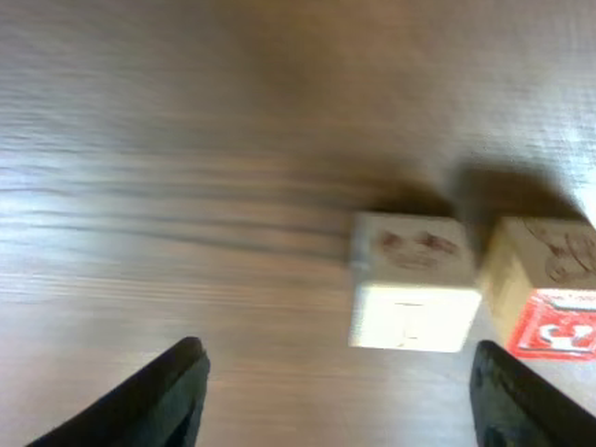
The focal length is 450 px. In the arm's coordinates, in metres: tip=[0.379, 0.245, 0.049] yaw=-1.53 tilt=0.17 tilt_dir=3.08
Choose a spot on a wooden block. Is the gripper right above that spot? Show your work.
Wooden block: pixel (417, 294)
Spot straight below the gripper: (339, 211)
Gap right in the picture ≈ 0.022 m
Gap up in the picture ≈ -0.005 m
Picture right, in the arm's axes = (cos(yaw), sin(yaw)) = (cos(-1.53), sin(-1.53)) = (0.041, -0.999)
Picture up, in the arm's axes = (-sin(yaw), cos(yaw)) = (0.999, 0.041)
Move = gap right * picture right + gap up * picture up = 0.022 * (0.041, -0.999) + (-0.005) * (0.999, 0.041) = (-0.004, -0.022) m
Goal = tip + move = (0.379, 0.245) + (-0.004, -0.022) = (0.375, 0.223) m
Length of the move = sqrt((-0.004)^2 + (-0.022)^2) = 0.022 m
Lined up (within 0.02 m)? 0.022 >= 0.02, so no
